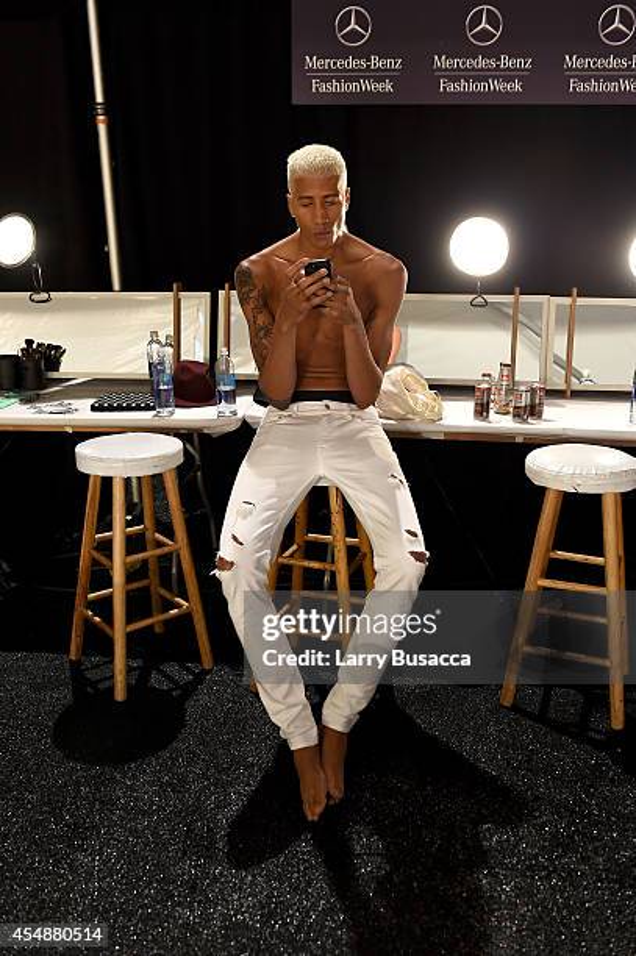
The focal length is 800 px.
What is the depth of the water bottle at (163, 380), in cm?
303.9
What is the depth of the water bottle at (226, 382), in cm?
304.6
